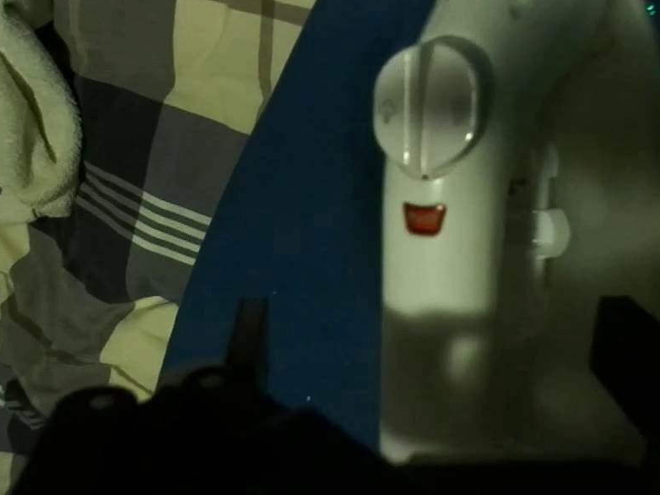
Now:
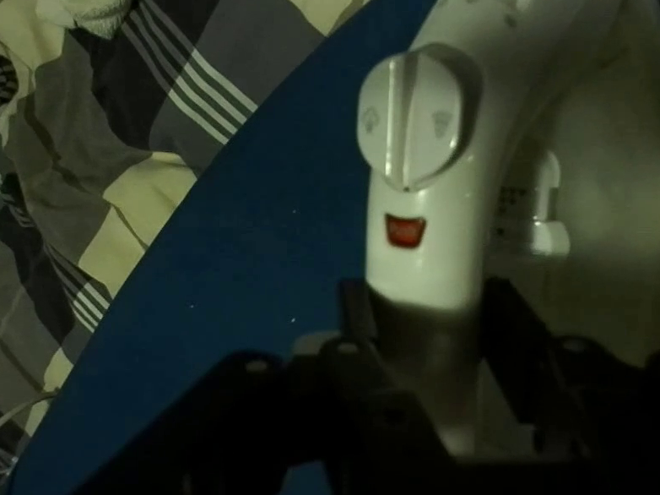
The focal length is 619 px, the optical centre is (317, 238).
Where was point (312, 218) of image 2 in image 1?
[292, 293]
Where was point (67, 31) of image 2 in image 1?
[30, 225]
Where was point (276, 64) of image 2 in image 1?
[217, 176]
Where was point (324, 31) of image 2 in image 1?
[247, 131]
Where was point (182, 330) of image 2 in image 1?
hidden
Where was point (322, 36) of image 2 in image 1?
[247, 135]
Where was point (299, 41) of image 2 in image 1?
[229, 148]
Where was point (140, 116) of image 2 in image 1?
[112, 271]
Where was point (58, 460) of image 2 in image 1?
out of view
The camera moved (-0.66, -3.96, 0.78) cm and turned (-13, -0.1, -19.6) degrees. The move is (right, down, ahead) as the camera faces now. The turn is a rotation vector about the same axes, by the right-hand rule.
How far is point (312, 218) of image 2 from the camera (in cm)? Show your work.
Match in image 1: (292, 293)
Lens distortion: small
With the camera's turn undone = (292, 293) rotated by (13, 0.1, 19.6) degrees = (300, 143)
Parallax in y = 143 - 218 = -75 px
Pixels from centre = 143 - 238 = -95 px
Depth = (focal length * move down - pixels from centre * move ahead) / parallax = (619 * (-3.96) - (-95) * 0.78) / (-75) = (-2451.24 - (-74.1)) / (-75) = -2377.14 / (-75) = 31.7 cm
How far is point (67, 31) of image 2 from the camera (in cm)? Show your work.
Match in image 1: (30, 225)
Lens distortion: small
With the camera's turn undone = (30, 225) rotated by (13, 0.1, 19.6) degrees = (64, -18)
Parallax in y = -18 - 31 = -49 px
Pixels from centre = -18 - 238 = -256 px
Depth = (focal length * move down - pixels from centre * move ahead) / parallax = (619 * (-3.96) - (-256) * 0.78) / (-49) = (-2451.24 - (-199.68)) / (-49) = -2251.56 / (-49) = 46.0 cm
